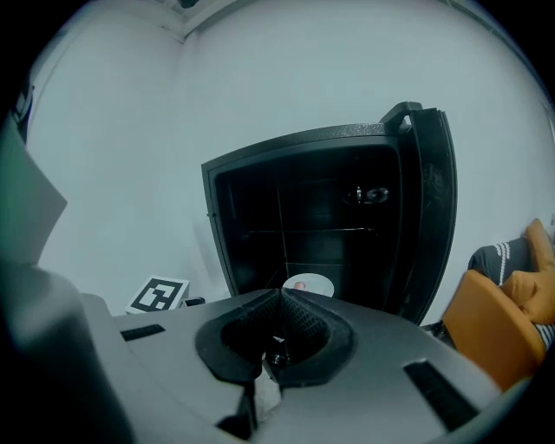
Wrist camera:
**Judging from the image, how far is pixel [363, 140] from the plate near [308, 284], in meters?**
0.395 meters.

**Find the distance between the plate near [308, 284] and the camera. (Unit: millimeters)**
387 millimeters.

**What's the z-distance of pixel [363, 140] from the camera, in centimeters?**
14.9 centimeters.

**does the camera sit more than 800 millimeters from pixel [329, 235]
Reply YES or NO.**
NO.

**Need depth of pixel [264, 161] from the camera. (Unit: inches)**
8.1 inches.

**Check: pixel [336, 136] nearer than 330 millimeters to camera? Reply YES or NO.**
YES.

